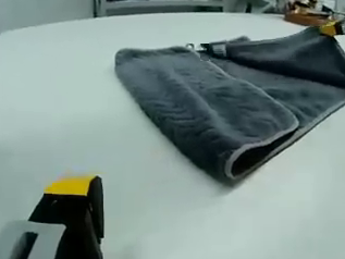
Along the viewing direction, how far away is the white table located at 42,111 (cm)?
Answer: 30.0
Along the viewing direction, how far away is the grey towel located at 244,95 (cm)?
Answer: 32.1
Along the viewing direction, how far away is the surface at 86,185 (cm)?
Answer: 11.0
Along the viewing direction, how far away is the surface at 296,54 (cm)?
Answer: 39.2
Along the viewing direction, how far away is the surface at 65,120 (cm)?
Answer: 28.7
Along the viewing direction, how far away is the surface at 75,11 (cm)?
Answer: 221.9
